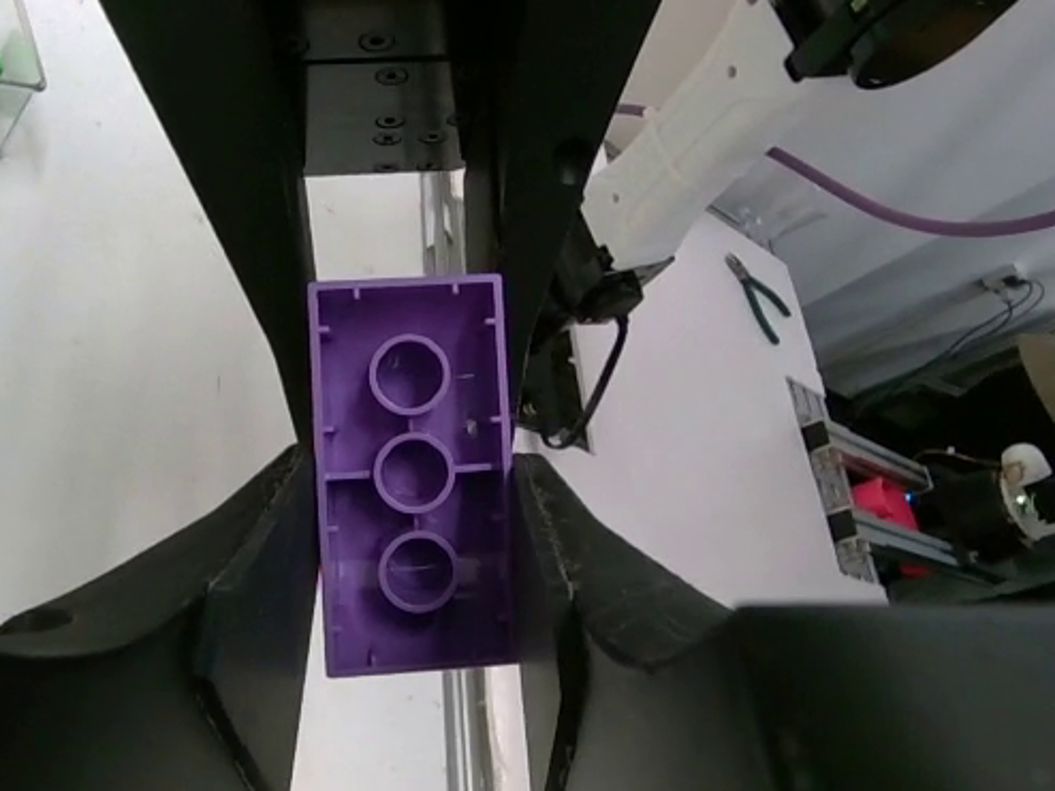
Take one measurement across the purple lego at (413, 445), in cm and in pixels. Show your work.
True size: about 6.4 cm
Opposite edges: (405, 281), (425, 667)
Apparent size = sqrt((425 - 405)^2 + (667 - 281)^2) = 387 px
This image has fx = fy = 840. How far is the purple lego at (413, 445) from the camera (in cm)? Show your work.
Depth = focal length * true size / apparent size = 840 * 6.4 / 387 = 13.9 cm
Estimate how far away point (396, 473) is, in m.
0.140
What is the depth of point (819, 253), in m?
1.178
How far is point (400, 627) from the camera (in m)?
0.139
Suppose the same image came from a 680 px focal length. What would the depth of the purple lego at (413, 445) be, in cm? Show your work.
Depth = focal length * true size / apparent size = 680 * 6.4 / 387 = 11.2 cm
